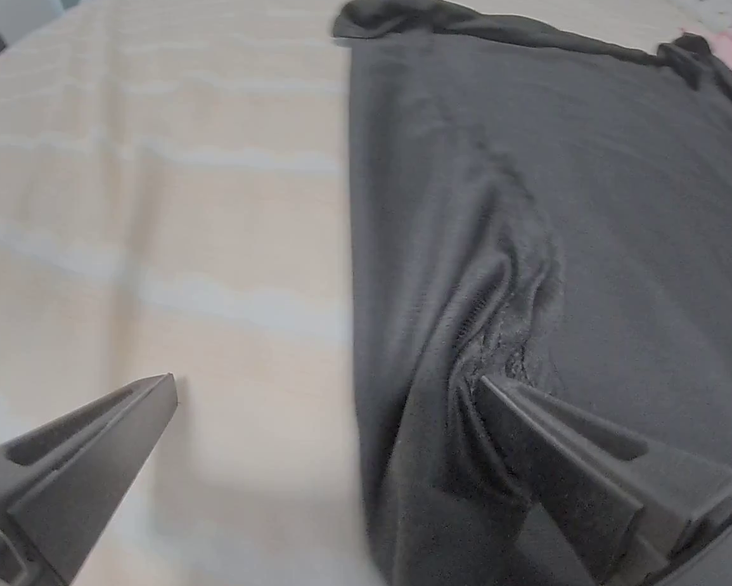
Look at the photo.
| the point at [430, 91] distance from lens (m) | 0.173 |
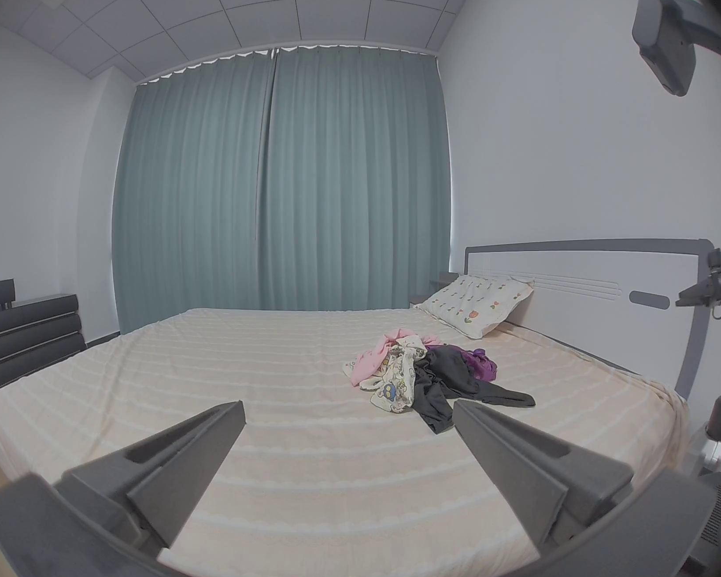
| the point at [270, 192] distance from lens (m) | 1.727 |
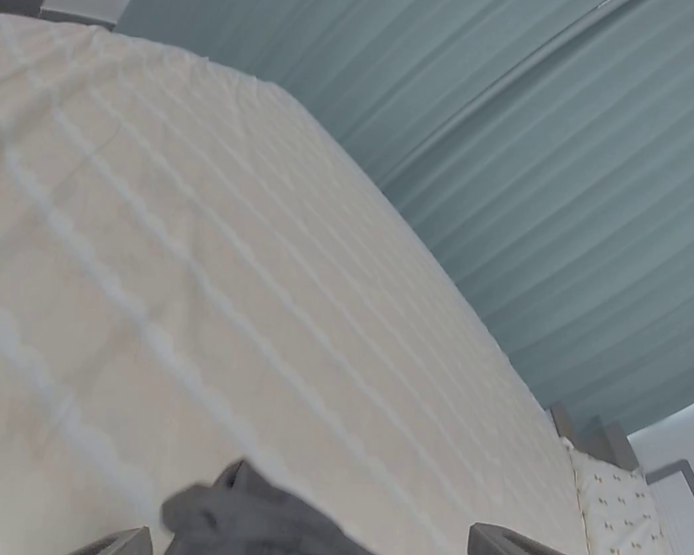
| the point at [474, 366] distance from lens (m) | 0.716 |
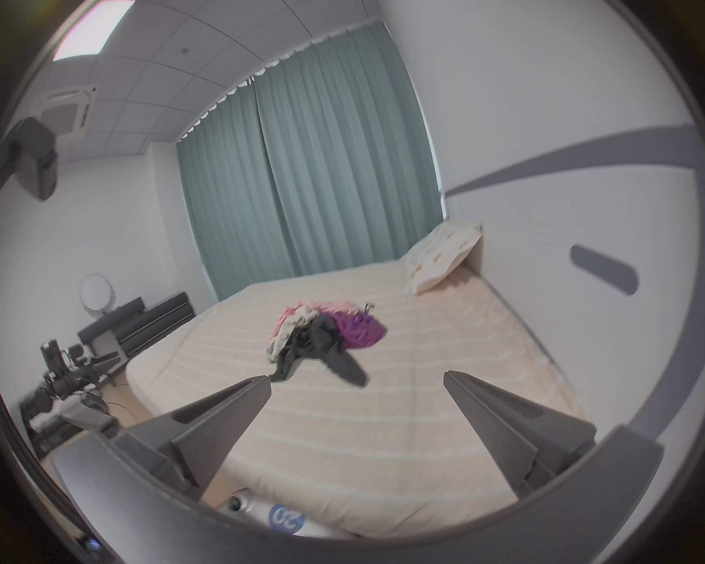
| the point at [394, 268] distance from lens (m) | 1.283 |
